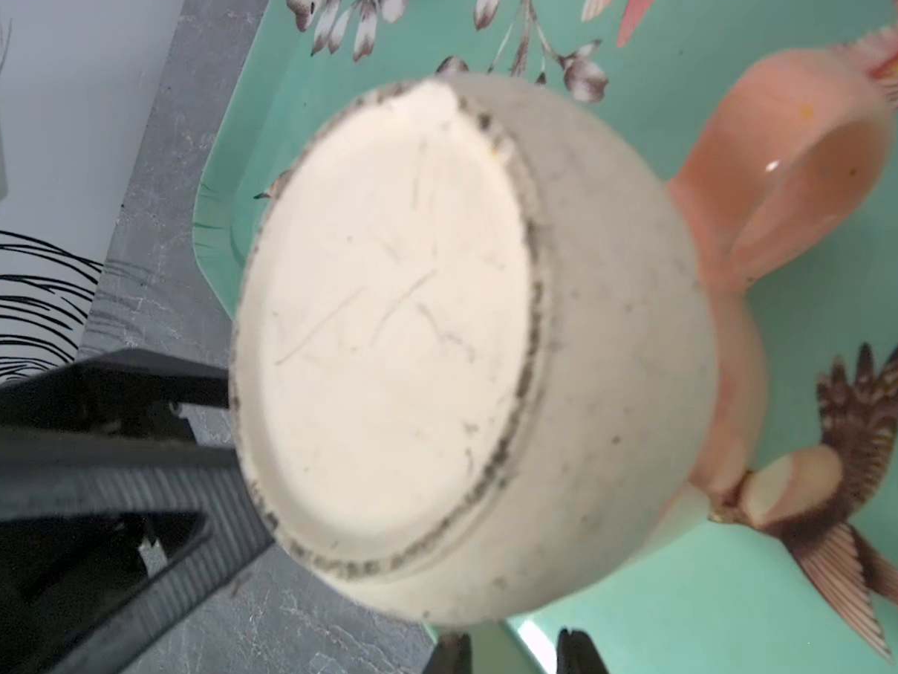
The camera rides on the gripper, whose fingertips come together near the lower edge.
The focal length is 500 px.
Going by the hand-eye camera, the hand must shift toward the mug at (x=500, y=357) up.
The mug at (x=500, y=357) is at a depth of 2.0 inches.
